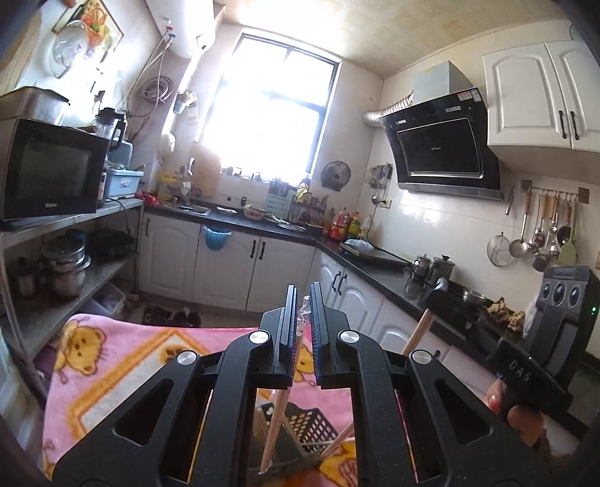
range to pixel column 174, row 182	1.65 m.
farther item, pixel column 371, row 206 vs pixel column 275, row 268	Pixel column 371, row 206.
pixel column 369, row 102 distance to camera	2.12 m.
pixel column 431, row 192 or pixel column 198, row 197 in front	Pixel column 431, row 192.
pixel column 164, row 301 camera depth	1.43 m.
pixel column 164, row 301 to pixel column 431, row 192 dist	2.04 m.
